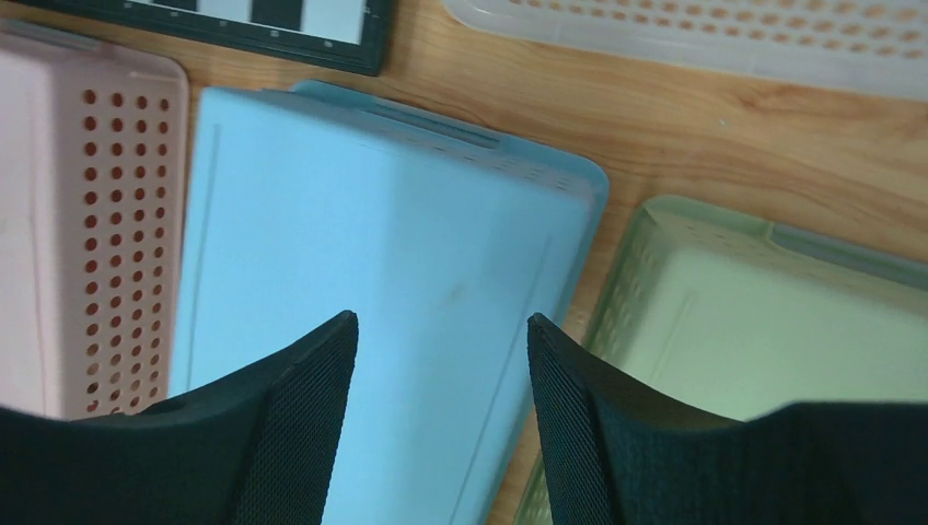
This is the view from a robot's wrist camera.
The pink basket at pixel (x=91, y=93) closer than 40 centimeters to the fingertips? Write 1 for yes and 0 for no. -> 1
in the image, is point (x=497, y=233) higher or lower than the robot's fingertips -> Higher
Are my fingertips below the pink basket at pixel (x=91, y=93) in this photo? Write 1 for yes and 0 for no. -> 1
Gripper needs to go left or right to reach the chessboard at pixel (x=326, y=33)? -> Left
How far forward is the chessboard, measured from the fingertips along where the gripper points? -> 18.7 centimeters
